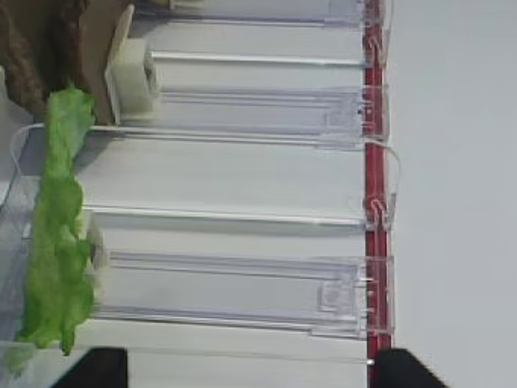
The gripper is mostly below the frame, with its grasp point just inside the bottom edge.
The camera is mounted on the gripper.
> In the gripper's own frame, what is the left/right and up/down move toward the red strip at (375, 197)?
6.2 centimeters right, then 5.3 centimeters down.
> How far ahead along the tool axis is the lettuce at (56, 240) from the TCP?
13.0 centimeters.
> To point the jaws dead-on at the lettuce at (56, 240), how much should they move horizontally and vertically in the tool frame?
6.7 centimeters left, then 2.7 centimeters down.
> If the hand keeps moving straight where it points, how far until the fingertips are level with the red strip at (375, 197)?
24.9 centimeters.
